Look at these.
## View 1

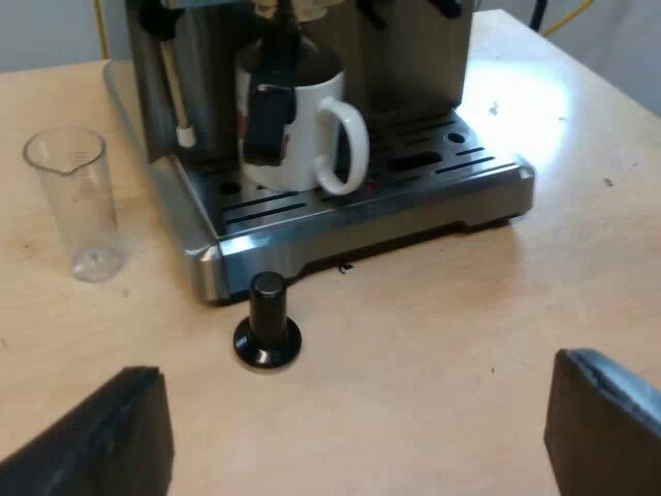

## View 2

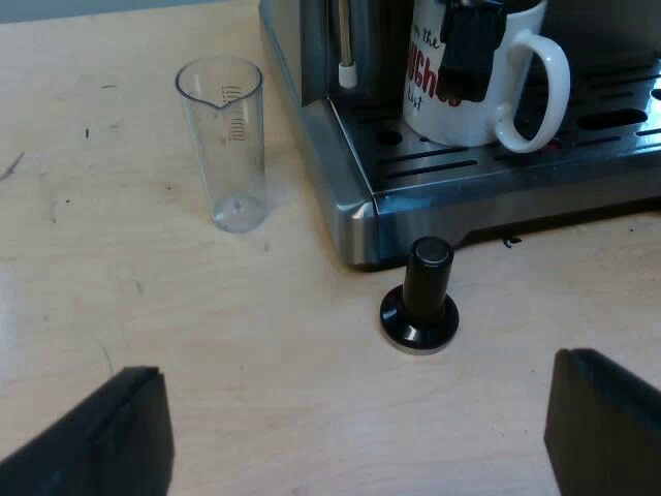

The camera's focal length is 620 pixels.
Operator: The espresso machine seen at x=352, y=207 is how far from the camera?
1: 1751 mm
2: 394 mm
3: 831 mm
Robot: 2
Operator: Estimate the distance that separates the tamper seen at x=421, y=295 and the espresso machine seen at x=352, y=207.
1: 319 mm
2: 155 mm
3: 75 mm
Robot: 3
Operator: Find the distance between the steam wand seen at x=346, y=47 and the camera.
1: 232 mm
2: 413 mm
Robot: 2
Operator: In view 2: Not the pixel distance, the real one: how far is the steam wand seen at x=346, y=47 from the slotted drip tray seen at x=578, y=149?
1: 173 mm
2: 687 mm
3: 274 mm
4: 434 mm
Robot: 1
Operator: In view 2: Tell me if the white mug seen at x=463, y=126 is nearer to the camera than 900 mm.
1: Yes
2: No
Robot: 1
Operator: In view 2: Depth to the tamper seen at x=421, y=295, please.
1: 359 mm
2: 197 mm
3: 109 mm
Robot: 1
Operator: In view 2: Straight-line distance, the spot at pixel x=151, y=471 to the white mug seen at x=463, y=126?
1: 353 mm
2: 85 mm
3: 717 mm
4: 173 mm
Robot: 1
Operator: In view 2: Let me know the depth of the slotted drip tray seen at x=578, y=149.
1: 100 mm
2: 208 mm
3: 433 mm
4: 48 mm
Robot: 3
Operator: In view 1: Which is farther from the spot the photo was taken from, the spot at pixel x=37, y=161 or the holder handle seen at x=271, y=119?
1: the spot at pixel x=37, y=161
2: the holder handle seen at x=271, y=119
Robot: 1
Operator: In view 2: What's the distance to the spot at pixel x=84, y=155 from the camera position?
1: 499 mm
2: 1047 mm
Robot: 1
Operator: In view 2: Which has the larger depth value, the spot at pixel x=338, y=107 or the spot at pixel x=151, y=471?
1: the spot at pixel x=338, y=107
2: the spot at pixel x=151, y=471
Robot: 1
